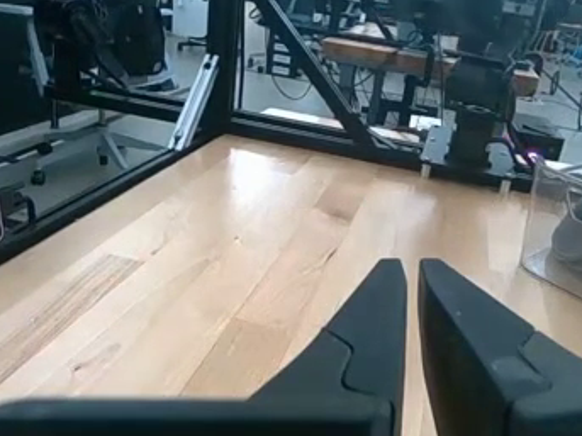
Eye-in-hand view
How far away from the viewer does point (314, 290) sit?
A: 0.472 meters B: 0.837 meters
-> A
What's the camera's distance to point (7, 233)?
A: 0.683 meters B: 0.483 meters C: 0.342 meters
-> B
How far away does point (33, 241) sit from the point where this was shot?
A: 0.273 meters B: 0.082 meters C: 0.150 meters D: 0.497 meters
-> D
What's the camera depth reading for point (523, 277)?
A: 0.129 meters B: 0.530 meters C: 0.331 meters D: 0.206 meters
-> B
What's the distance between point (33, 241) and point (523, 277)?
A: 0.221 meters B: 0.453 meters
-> B
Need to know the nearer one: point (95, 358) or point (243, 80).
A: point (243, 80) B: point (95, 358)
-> B
